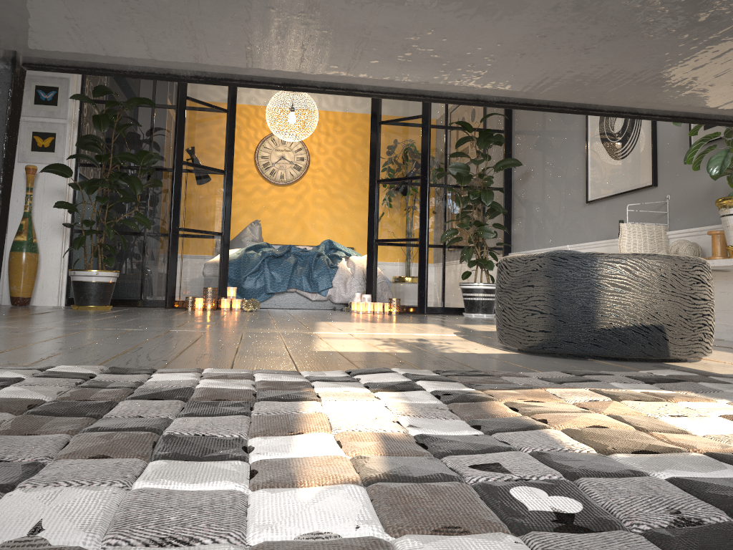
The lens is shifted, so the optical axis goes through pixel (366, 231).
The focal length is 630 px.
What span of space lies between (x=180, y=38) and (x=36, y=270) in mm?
5006

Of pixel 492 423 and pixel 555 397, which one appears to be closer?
pixel 492 423

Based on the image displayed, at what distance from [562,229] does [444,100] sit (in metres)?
4.50

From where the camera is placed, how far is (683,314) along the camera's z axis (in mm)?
1946

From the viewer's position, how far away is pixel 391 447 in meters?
0.71

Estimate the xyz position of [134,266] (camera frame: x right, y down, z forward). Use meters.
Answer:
(-2.02, 0.30, 5.50)

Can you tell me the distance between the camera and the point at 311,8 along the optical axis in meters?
0.59

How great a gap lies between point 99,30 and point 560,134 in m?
4.93

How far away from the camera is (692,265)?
6.54 ft

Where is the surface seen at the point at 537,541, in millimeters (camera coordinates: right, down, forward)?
(126, 228, 466)

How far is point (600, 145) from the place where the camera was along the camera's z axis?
4529mm

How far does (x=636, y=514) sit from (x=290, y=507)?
29 cm

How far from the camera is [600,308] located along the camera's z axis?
1945 millimetres

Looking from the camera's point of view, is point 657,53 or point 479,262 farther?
point 479,262

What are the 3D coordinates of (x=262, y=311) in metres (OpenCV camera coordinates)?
(-0.88, 0.67, 5.37)

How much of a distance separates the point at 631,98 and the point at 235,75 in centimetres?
51

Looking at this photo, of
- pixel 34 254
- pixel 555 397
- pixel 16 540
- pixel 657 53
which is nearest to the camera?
pixel 16 540

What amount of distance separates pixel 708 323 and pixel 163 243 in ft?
15.0

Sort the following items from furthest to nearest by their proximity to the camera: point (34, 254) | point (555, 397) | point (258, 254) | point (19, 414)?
1. point (258, 254)
2. point (34, 254)
3. point (555, 397)
4. point (19, 414)

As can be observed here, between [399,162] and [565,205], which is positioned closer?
[565,205]

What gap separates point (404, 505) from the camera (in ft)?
1.70

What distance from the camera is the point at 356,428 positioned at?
79 cm

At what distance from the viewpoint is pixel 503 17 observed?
0.60 metres
